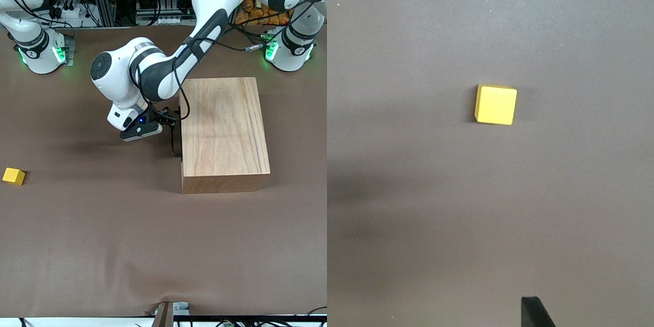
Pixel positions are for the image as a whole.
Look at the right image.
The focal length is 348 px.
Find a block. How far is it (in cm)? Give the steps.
Position in the image: (495, 105)
Opposite edges: (475, 103), (515, 107)
Span in the image = √((515 - 475)² + (107 - 103)²) = 40 px
Real span ≈ 5.6 cm
Depth = focal length · real span / span in the image = 348 · 5.6 / 40 = 48.7 cm
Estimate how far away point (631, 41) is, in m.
0.491
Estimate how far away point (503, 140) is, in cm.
54.1
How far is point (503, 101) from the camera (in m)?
0.478
